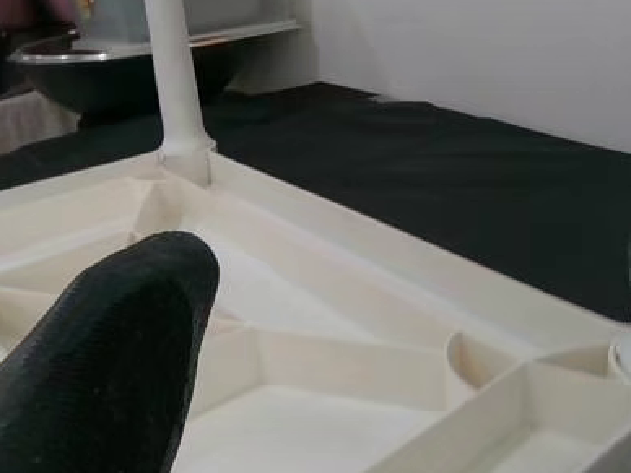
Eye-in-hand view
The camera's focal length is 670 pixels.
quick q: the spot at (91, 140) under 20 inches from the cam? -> no
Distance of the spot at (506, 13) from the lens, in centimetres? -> 71.9
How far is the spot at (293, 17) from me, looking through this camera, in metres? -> 1.008
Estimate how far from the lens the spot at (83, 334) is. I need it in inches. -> 2.8
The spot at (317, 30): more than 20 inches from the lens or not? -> yes
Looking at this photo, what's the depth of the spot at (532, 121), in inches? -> 28.9
